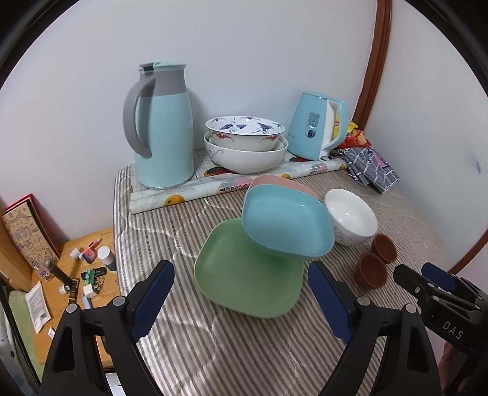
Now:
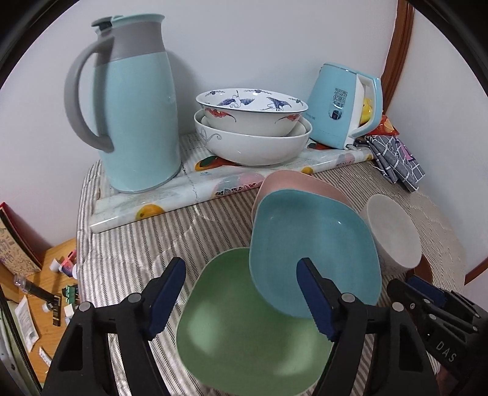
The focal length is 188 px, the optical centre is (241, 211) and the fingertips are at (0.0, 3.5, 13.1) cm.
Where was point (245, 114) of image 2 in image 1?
[240, 136]
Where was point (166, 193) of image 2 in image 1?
[186, 188]
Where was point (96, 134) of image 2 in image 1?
[142, 144]
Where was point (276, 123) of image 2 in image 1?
[261, 142]
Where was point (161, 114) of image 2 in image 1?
[183, 135]
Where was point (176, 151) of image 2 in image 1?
[191, 162]
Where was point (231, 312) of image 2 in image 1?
[231, 258]
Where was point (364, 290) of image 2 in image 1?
[321, 249]
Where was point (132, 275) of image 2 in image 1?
[161, 240]
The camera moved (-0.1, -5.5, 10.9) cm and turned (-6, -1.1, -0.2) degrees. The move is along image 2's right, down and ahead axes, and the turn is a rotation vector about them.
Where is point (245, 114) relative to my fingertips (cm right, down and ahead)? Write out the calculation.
Match in image 1: (240, 136)
Lens distortion: small
With the camera's turn undone = (240, 136) rotated by (6, 1.1, 0.2) degrees = (244, 112)
Parallax in y = 112 - 114 = -2 px, too small to triangulate
Depth ≈ 21.0 cm
Right of the camera ≈ 0.5 cm
Down from the camera ≈ -12.1 cm
From the fingertips = (right, down, depth) - fingertips = (0.5, -12.1, 21.0) - (0.0, 3.5, 13.1) = (0.5, -15.6, 7.9) cm
Between the fingers? no
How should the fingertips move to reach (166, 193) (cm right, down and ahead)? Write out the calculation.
Match in image 1: (186, 188)
Lens distortion: small
With the camera's turn undone = (186, 188) rotated by (6, 1.1, 0.2) degrees = (189, 168)
Parallax in y = 168 - 193 = -25 px
Pixels from centre = 168 - 211 = -43 px
Depth = (focal length · move down - pixels from centre · move ahead) / parallax = (188 · (-5.5) - (-43) · 10.9) / (-25) = (-1034 - (-468.7)) / (-25) = -565.3 / (-25) = 22.6 cm
Right of the camera ≈ -9.6 cm
Down from the camera ≈ -2.3 cm
From the fingertips = (right, down, depth) - fingertips = (-9.6, -2.3, 22.6) - (0.0, 3.5, 13.1) = (-9.6, -5.8, 9.5) cm
Between the fingers? no
